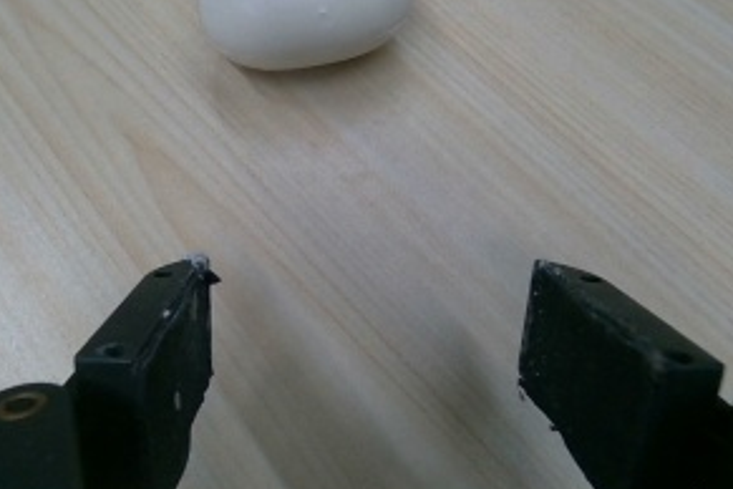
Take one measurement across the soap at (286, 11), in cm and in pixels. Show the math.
Real size ≈ 4.9 cm
Opposite edges: (200, 11), (409, 11)
Size in pixels = 409 - 200 = 209 px
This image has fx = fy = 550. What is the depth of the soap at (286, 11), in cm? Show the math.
Depth = focal length · real size / size in pixels = 550 · 4.9 / 209 = 12.9 cm
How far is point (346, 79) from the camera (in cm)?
14.3
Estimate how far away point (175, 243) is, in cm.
12.9
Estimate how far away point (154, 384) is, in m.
0.070
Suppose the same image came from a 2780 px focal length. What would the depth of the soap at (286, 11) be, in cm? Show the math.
Depth = focal length · real size / size in pixels = 2780 · 4.9 / 209 = 65.2 cm
